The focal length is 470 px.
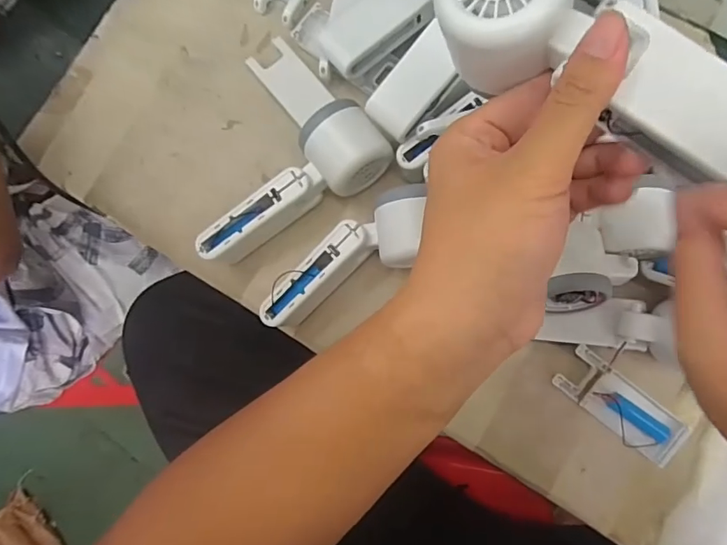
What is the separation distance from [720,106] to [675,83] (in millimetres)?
20

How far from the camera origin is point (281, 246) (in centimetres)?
41.2

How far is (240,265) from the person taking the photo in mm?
419

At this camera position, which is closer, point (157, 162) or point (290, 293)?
point (290, 293)

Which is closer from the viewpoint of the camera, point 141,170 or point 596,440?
point 596,440

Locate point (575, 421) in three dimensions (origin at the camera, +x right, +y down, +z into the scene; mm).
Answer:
(169, 119, 353)

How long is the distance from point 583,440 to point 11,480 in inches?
59.67

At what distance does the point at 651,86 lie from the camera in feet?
0.58

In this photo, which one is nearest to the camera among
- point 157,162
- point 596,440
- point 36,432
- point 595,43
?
point 595,43

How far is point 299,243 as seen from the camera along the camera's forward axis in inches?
16.25

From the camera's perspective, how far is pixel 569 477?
0.35 m

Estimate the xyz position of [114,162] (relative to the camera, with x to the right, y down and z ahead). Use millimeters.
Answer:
(-217, -97, 452)

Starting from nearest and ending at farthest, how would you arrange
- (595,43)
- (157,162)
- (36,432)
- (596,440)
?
(595,43) < (596,440) < (157,162) < (36,432)

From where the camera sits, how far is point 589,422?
0.35m

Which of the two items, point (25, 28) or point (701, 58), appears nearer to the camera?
point (701, 58)

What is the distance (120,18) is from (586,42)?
17.33 inches

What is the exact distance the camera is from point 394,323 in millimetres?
201

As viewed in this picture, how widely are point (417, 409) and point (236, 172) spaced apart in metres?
0.30

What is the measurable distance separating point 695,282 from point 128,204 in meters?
0.43

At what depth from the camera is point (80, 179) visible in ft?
1.49

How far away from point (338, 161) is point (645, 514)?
36.2 centimetres

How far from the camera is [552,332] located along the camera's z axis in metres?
0.35

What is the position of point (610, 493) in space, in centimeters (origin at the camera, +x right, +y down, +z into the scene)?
(19.6, 17.6, 34.7)
